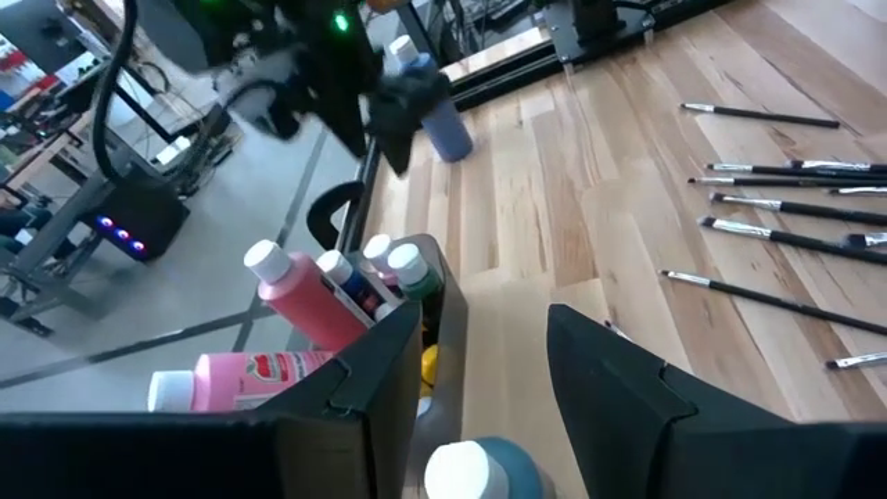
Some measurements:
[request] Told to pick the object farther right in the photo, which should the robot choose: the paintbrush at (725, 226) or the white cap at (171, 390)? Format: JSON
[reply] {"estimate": "the paintbrush"}
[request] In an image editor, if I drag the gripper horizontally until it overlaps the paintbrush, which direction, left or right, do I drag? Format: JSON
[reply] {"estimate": "right"}
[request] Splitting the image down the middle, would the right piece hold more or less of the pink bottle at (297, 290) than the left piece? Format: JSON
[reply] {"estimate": "less"}
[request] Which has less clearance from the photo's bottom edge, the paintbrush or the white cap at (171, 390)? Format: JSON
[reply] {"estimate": "the white cap"}
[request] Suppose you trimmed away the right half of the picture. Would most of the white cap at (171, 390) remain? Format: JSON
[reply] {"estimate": "yes"}
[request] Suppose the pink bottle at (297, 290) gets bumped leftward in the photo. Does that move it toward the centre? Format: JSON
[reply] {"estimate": "no"}
